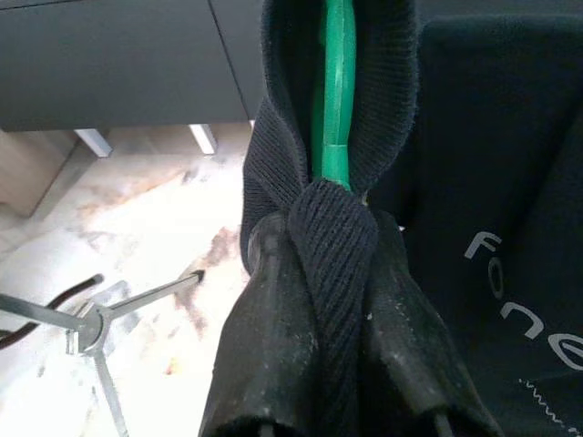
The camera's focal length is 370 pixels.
1. Work out how far pixel 143,176 is from the camera's viewpoint. Tell me briefly.
The camera is separated from pixel 143,176 by 1169 millimetres.
2. Work out how far pixel 278,93 is from the camera's viewpoint. Tell me briefly.
The camera is separated from pixel 278,93 by 80 millimetres.
3. Work out how far pixel 62,418 is from the camera's viewpoint. Tell me briefly.
The camera is separated from pixel 62,418 by 791 millimetres.
4. Work out how far pixel 376,146 is from the camera's viewpoint. Tell me briefly.
The camera is separated from pixel 376,146 by 80 millimetres.
